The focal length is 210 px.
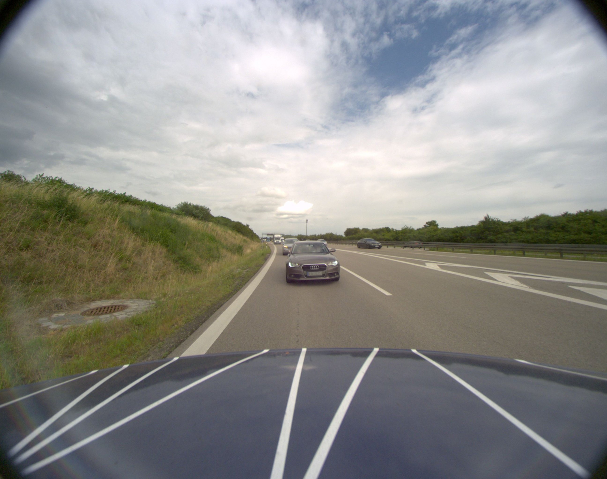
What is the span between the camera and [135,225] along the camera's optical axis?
12655 mm

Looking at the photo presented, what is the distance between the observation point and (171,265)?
438 inches

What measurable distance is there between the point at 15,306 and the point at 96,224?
6965mm

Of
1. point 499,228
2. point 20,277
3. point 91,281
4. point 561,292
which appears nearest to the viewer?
point 20,277

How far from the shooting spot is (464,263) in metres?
12.2

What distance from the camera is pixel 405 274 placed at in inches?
367

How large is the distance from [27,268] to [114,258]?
107 inches

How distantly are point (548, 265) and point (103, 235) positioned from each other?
22235 mm

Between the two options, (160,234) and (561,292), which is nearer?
(561,292)

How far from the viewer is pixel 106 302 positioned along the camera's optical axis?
593cm

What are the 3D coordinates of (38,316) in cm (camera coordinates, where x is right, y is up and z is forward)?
(-547, -153, 439)

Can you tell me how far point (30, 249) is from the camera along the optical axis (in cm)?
619

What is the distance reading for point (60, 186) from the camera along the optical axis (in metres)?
19.4

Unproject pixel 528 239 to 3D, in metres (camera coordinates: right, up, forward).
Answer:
(32.44, 0.37, 30.88)

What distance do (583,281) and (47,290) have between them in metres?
16.2

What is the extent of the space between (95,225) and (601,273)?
21626 mm

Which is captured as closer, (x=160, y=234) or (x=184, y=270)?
(x=184, y=270)

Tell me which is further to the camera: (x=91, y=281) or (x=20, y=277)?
(x=91, y=281)

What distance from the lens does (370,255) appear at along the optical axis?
62.6ft

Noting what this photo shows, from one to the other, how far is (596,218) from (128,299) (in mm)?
46372

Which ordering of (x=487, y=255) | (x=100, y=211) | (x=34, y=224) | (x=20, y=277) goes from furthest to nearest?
(x=487, y=255), (x=100, y=211), (x=34, y=224), (x=20, y=277)

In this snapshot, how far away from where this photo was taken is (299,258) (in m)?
7.77

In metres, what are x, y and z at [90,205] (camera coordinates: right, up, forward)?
(-10.91, 1.85, 10.85)
